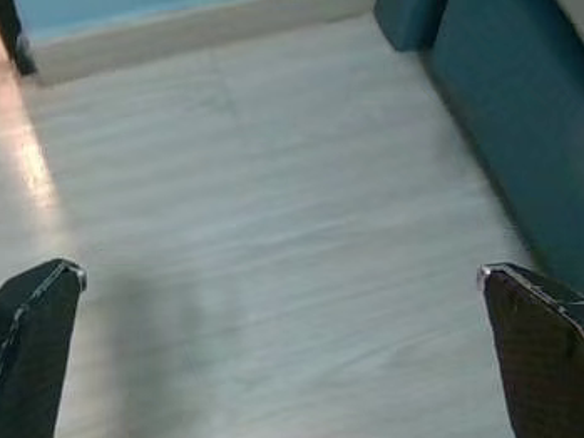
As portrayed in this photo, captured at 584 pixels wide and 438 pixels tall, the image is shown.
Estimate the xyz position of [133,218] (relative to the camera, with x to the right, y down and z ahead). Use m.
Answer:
(-0.171, -0.001, 0.726)

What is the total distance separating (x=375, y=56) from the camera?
85.5cm

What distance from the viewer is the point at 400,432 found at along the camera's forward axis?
630mm

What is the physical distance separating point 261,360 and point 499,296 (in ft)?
1.852

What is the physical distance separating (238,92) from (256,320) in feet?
0.946

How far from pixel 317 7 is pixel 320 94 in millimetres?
110

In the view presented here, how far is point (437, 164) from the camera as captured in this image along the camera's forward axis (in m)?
0.792

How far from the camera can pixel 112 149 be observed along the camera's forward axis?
30.16 inches

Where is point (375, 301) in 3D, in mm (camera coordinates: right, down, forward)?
(81, 82, 696)

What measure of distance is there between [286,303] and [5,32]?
43.2 cm

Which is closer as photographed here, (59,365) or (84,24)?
(59,365)

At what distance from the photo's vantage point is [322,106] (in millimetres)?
816

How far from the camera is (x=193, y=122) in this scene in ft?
2.598

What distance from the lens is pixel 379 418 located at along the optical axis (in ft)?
2.083

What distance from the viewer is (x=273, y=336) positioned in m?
0.667

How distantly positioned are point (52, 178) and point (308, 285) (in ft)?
1.002

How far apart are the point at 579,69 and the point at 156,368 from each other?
0.445 metres

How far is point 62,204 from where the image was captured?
2.387ft

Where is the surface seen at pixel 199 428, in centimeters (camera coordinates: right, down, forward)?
(-8.4, 18.8, 61.9)
